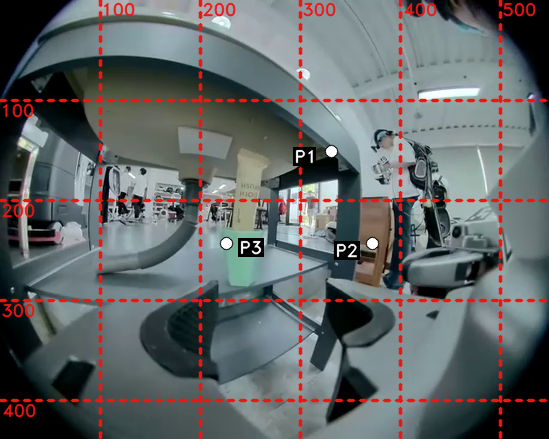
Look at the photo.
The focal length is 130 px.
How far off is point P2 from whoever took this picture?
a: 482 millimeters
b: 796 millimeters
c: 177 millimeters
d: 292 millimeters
b
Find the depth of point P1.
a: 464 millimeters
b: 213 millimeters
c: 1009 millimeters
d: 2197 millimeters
b
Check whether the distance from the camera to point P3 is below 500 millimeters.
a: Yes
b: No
a
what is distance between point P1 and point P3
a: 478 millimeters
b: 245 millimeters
b
